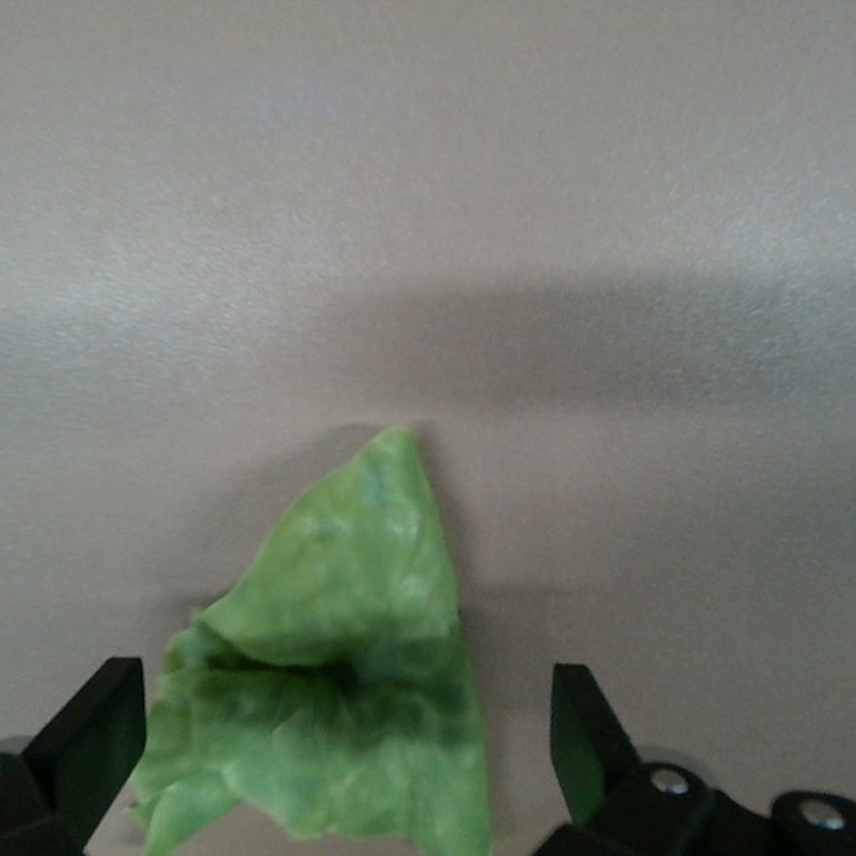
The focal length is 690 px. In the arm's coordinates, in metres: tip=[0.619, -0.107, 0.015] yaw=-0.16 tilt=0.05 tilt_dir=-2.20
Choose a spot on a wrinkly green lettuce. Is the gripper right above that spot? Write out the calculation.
Wrinkly green lettuce: at (318, 703)
Where the gripper would land: (350, 687)
Offset right in the image: about -0.009 m
Offset up in the image: about -0.003 m
Image right, in the arm's axes = (cos(yaw), sin(yaw)) = (cos(-0.16), sin(-0.16)) = (0.987, -0.159)
Image up, in the arm's axes = (-sin(yaw), cos(yaw)) = (0.159, 0.987)
Move = offset right * image right + offset up * image up = -0.009 * (0.987, -0.159) + (-0.003) * (0.159, 0.987) = (-0.009, -0.002) m
New position = tip + move = (0.619, -0.107) + (-0.009, -0.002) = (0.610, -0.109) m
Length of the move = sqrt((-0.009)^2 + (-0.002)^2) = 0.009 m
Lined up (within 0.02 m)? 0.009 < 0.02, so yes
